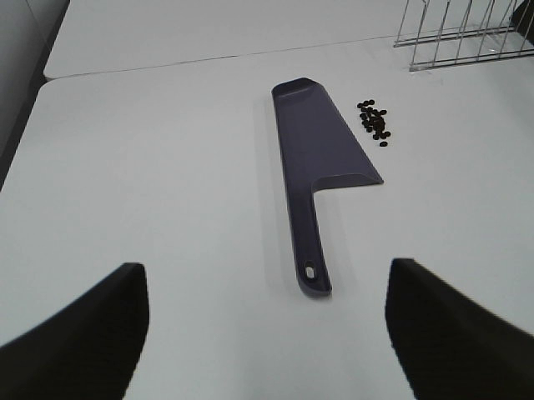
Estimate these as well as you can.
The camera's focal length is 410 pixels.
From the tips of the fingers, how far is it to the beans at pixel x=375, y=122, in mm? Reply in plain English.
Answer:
Measured from the fingertips, the beans at pixel x=375, y=122 is 432 mm away.
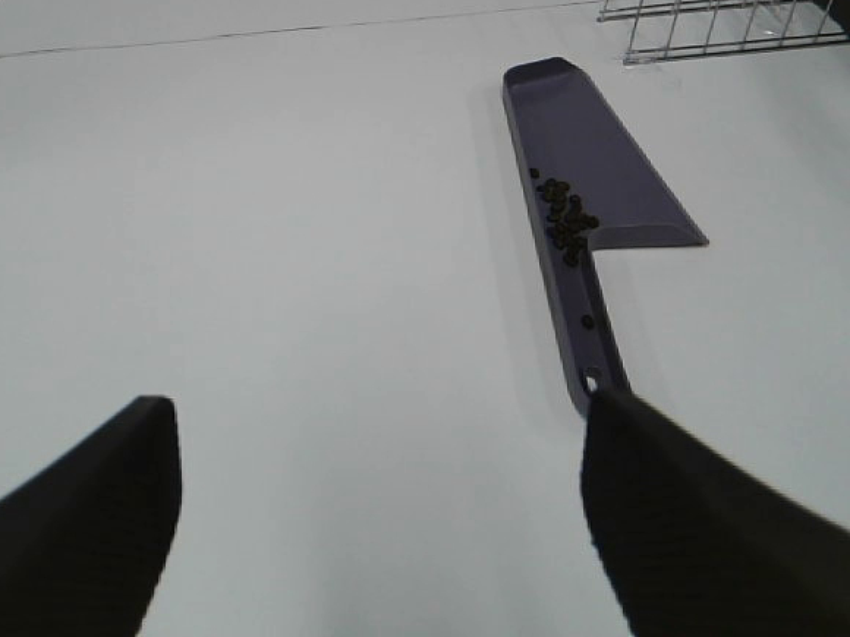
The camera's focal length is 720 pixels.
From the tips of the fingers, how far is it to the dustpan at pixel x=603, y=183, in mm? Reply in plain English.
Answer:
Measured from the fingertips, the dustpan at pixel x=603, y=183 is 415 mm away.
